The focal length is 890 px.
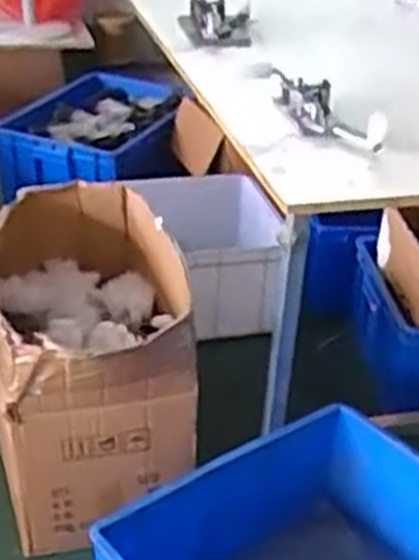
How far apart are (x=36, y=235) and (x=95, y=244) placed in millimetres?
117

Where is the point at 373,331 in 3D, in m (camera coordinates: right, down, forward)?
(0.344, 0.108, 1.854)

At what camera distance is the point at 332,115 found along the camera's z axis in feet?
4.73

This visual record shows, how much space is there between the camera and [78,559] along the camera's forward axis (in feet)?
4.89

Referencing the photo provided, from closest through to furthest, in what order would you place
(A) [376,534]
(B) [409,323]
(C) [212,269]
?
1. (A) [376,534]
2. (B) [409,323]
3. (C) [212,269]

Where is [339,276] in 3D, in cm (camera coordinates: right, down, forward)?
(30.5, -0.8, 209.1)

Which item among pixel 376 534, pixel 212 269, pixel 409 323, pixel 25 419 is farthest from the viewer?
pixel 212 269

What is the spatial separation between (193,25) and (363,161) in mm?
716

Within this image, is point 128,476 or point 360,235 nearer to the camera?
point 128,476

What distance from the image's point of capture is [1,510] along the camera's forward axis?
5.552 feet

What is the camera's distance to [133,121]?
2623 millimetres

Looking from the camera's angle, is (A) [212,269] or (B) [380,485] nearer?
(B) [380,485]

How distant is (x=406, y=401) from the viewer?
1878mm

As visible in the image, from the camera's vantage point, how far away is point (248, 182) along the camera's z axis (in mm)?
2347

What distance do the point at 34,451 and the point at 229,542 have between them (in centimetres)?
37.1

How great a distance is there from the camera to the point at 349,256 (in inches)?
81.67

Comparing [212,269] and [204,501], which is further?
[212,269]

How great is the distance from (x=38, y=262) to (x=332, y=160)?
0.70 metres

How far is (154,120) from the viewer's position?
257.1 centimetres

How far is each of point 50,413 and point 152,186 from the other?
1.12 meters

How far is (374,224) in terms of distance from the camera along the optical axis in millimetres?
2102

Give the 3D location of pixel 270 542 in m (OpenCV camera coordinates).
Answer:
(0.109, 0.467, 1.550)

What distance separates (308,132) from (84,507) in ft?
2.37
